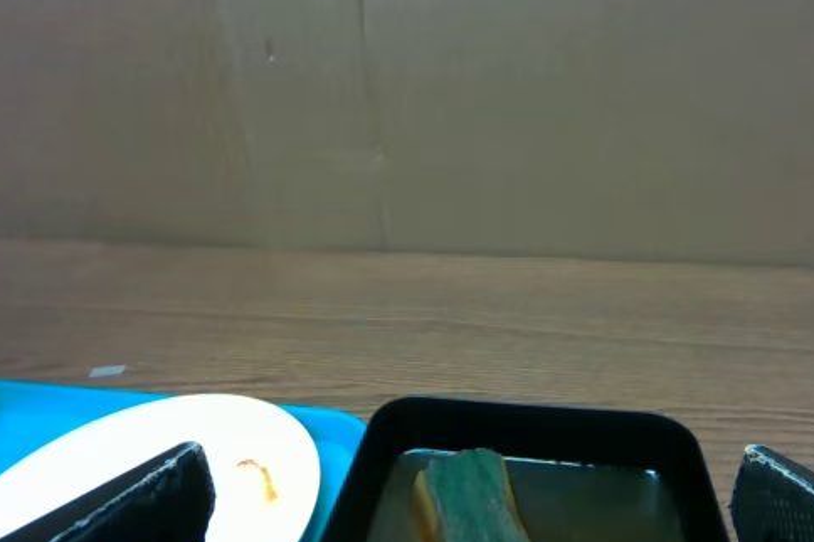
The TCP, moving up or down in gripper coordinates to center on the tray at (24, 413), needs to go 0.180 m down.
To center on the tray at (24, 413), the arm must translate left.
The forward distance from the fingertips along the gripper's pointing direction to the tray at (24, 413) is 0.237 m.
